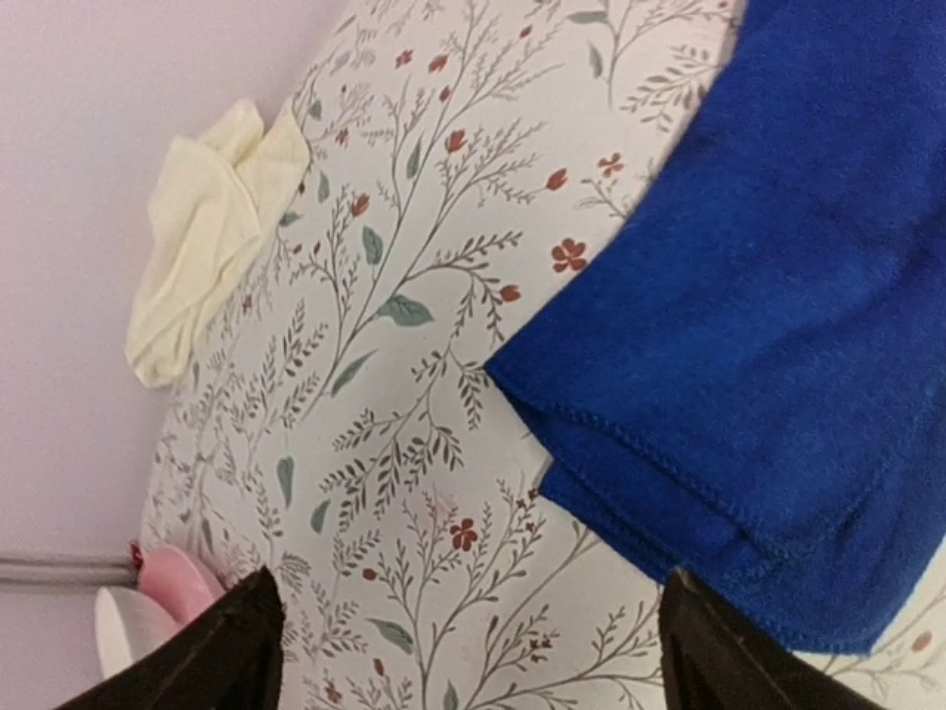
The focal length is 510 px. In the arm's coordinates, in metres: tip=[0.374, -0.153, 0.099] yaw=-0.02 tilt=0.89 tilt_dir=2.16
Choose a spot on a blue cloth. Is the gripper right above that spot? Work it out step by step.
Blue cloth: pixel (730, 391)
Spot straight below the gripper: (618, 545)
Offset right in the image ≈ 0.043 m
Offset up in the image ≈ 0.051 m
Image right, in the arm's axes = (cos(yaw), sin(yaw)) = (cos(-0.02), sin(-0.02)) = (1.000, -0.020)
Image up, in the arm's axes = (-sin(yaw), cos(yaw)) = (0.020, 1.000)
Move = offset right × image right + offset up × image up = 0.043 × (1.000, -0.020) + 0.051 × (0.020, 1.000) = (0.044, 0.050) m
Target = tip + move = (0.374, -0.153) + (0.044, 0.050) = (0.418, -0.103) m
Length of the move = √(0.044² + 0.050²) = 0.067 m
Lined up (within 0.02 m)? 0.067 ≥ 0.02, so no
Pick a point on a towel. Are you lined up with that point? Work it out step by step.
Towel: pixel (228, 184)
Spot straight below the gripper: (618, 545)
Offset right in the image ≈ -0.275 m
Offset up in the image ≈ 0.240 m
Image right, in the arm's axes = (cos(yaw), sin(yaw)) = (cos(-0.02), sin(-0.02)) = (1.000, -0.020)
Image up, in the arm's axes = (-sin(yaw), cos(yaw)) = (0.020, 1.000)
Move = offset right × image right + offset up × image up = -0.275 × (1.000, -0.020) + 0.240 × (0.020, 1.000) = (-0.270, 0.245) m
Target = tip + move = (0.374, -0.153) + (-0.270, 0.245) = (0.104, 0.092) m
Length of the move = √((-0.270)² + 0.245²) = 0.365 m
Lined up (within 0.02 m)? 0.365 ≥ 0.02, so no
